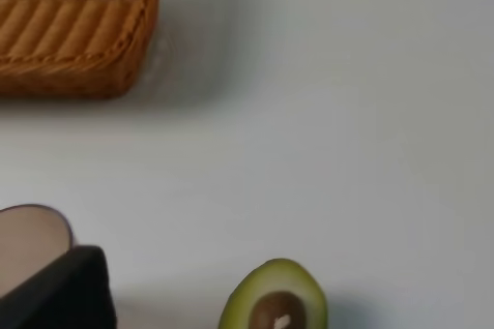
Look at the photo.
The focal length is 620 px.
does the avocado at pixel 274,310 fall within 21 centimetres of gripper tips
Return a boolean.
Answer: False
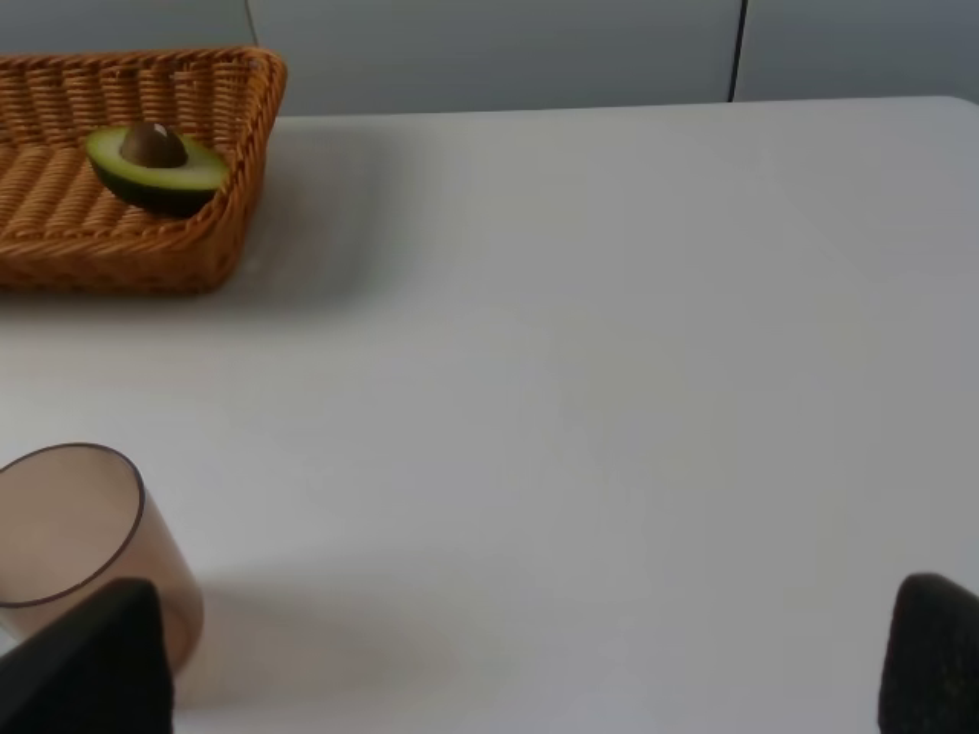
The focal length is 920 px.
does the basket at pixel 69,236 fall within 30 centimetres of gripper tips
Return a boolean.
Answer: False
